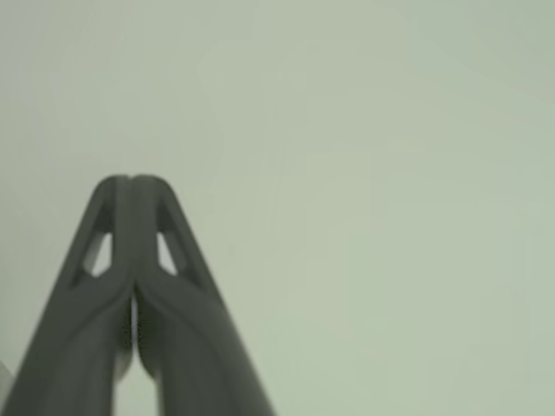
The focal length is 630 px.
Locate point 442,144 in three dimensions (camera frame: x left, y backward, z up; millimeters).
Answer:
(-216, -888, 87)

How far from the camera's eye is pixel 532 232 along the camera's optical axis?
3.320 ft

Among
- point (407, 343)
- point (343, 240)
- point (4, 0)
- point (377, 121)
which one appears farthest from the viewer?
point (407, 343)

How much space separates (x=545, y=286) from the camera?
3.586 feet

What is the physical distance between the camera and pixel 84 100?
0.763 m

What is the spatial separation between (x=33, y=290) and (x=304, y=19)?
1.898 ft

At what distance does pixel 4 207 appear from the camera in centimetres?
83.9

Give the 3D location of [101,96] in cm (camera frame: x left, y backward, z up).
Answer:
(22.1, -76.3, 14.2)

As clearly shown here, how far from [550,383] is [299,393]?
0.452 meters

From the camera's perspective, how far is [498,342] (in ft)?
3.832

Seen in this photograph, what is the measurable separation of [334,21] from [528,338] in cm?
69.4

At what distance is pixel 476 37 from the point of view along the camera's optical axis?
2.618 feet

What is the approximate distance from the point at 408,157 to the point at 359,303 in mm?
279

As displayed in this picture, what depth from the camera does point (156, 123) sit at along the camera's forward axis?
80.3 cm

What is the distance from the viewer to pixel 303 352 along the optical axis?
111.9cm

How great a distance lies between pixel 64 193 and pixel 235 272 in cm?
29.3

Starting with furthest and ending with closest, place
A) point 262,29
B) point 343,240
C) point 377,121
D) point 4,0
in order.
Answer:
point 343,240 → point 377,121 → point 262,29 → point 4,0

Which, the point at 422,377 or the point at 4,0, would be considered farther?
the point at 422,377

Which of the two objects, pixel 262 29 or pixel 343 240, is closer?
pixel 262 29

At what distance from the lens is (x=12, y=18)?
679mm

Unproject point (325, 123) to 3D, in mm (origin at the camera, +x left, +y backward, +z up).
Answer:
(-62, -844, 113)

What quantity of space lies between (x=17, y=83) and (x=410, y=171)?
0.542 meters
